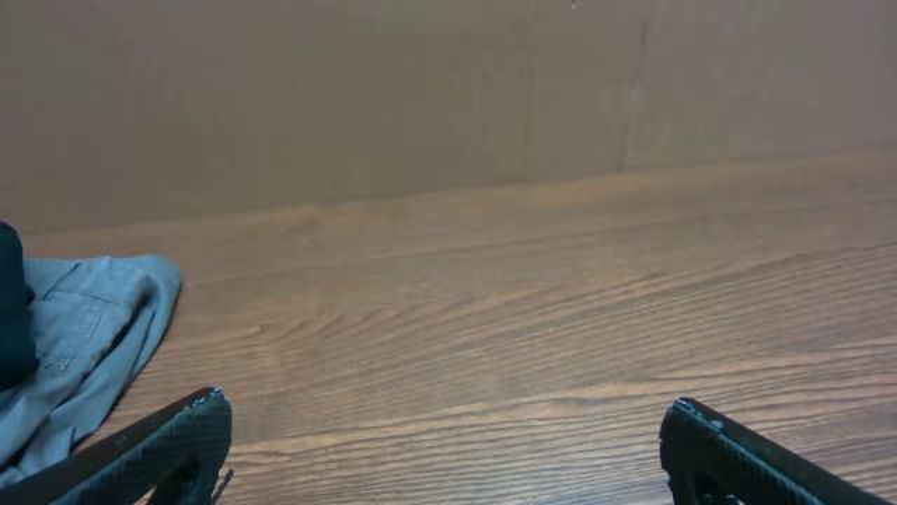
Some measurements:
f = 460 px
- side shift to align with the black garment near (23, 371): left: 25.2 cm
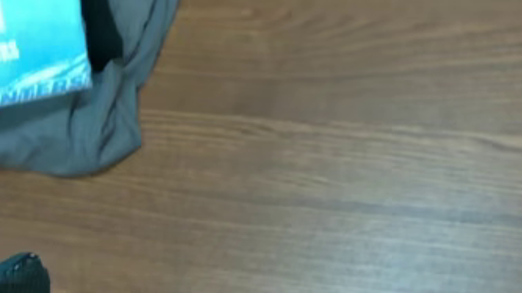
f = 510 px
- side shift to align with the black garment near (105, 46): left: 15.8 cm
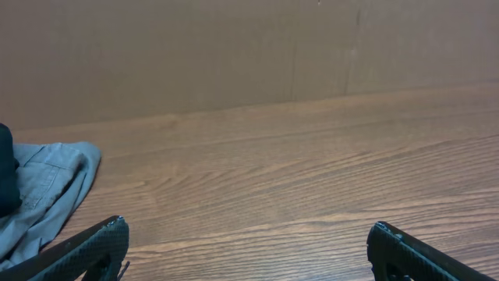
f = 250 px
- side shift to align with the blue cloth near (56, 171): left: 26.3 cm
